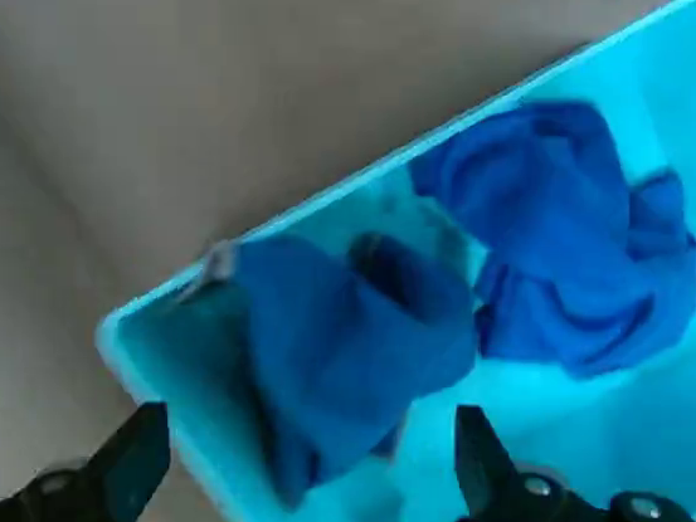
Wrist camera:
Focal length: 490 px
> Give me the depth of the surface at 298,292. In centimetres, please. Just the number.
22.2
> the camera and the surface at 399,59 more than 10 cm apart? Yes or no?
Yes.
> Which has the lower depth value, the surface at 389,327 or the surface at 122,430?
surface at 122,430
> What's the distance from my viewpoint to the surface at 427,330 (centimetres)? Just the number.
25.2
> What's the as-the-crow-flies distance from the surface at 399,59 to the surface at 427,330 (centimetres)? Just the number.
15.5
> Depth of the surface at 687,110 from the viewer (centimetres)? Just the number.
28.5
> Determine whether the surface at 667,172 is located at a distance greater than 20 cm from the camera. Yes or no?
Yes.
> how far away is the surface at 687,110 from the surface at 122,430
In centimetres, please. Just the number.
33.0
